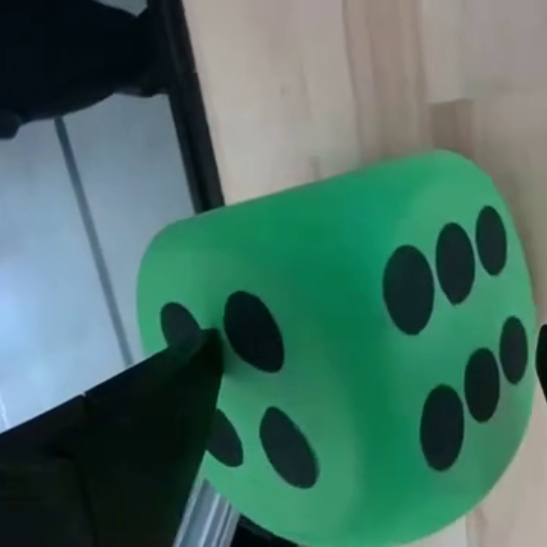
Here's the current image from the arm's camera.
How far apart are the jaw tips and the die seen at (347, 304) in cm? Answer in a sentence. Right now, the die seen at (347, 304) is 2.5 centimetres from the gripper tips.
